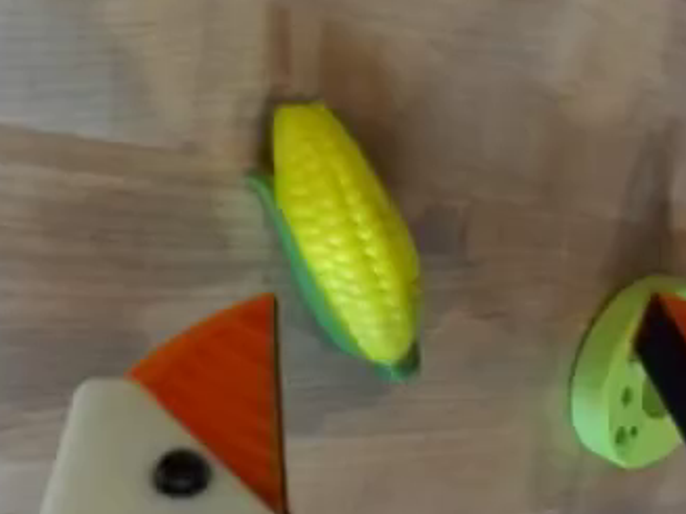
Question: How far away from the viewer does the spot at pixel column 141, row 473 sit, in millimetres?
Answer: Looks like 113 millimetres.

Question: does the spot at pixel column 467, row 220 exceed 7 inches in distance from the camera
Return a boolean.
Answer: true

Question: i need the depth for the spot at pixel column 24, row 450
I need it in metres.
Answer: Its depth is about 0.203 metres.

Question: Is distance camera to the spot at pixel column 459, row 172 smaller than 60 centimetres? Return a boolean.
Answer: true

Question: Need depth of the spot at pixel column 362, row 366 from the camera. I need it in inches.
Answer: Roughly 10.6 inches from the viewpoint.

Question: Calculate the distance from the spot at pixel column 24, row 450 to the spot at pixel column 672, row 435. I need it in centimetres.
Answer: 28.6 centimetres or so.

